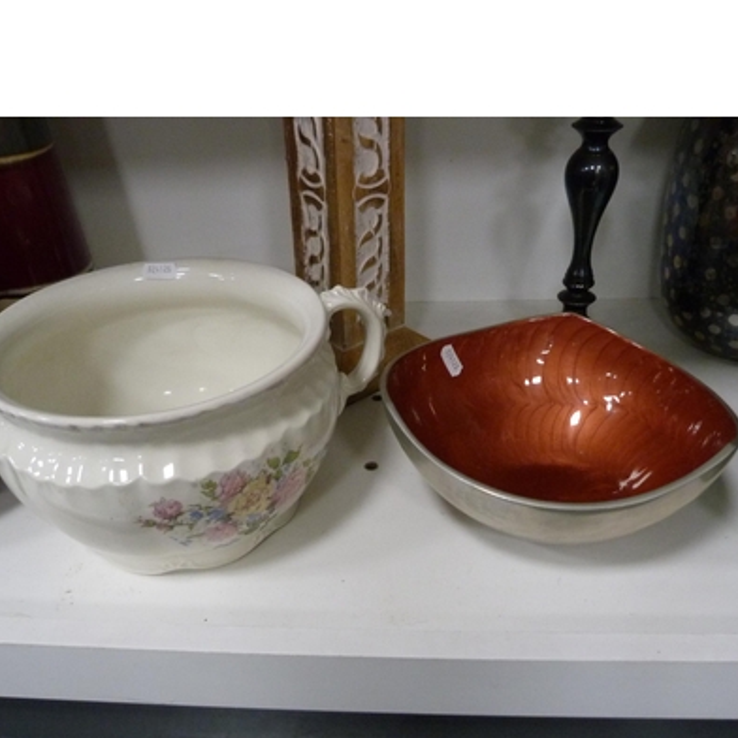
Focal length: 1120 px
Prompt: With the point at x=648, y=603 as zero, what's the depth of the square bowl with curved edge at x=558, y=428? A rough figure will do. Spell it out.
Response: One hundred twenty-eight millimetres

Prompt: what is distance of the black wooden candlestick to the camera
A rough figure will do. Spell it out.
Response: Eight hundred thirty-two millimetres

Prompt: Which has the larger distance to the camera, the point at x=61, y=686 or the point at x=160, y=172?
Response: The point at x=160, y=172

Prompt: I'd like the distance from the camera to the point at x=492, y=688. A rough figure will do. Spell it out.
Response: Six hundred eighty-one millimetres

